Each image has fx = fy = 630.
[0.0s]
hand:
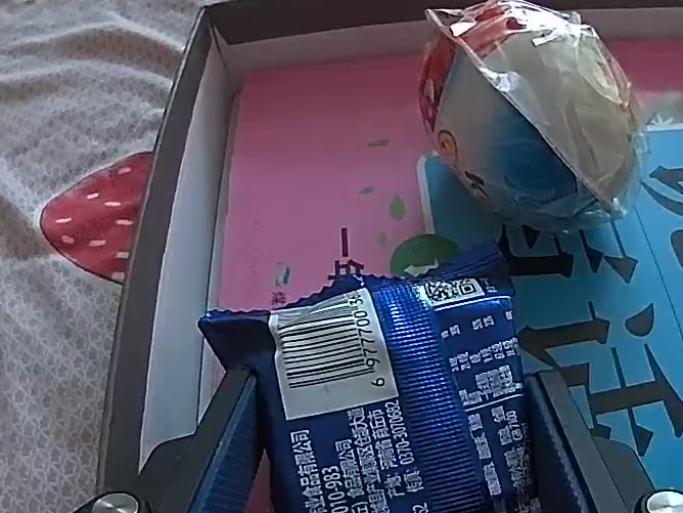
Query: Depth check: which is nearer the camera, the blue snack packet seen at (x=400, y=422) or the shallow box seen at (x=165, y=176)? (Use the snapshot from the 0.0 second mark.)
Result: The blue snack packet.
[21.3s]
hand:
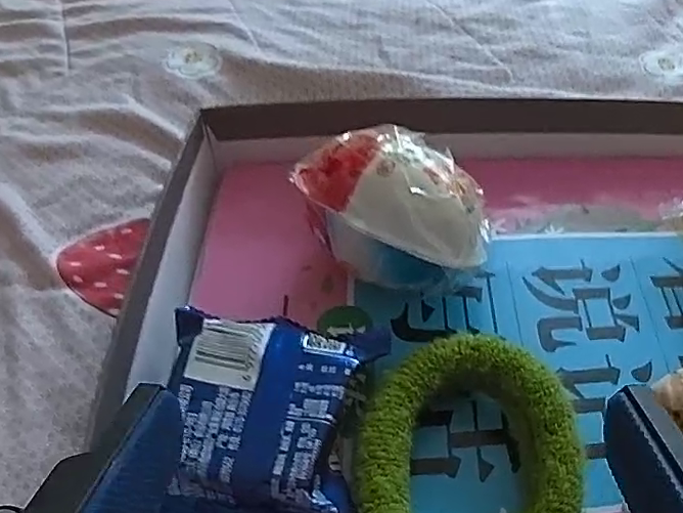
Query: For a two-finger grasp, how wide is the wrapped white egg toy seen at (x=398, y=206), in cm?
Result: Approximately 5.1 centimeters.
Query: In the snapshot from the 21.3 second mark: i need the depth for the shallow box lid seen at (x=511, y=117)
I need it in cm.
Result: Approximately 27.7 centimeters.
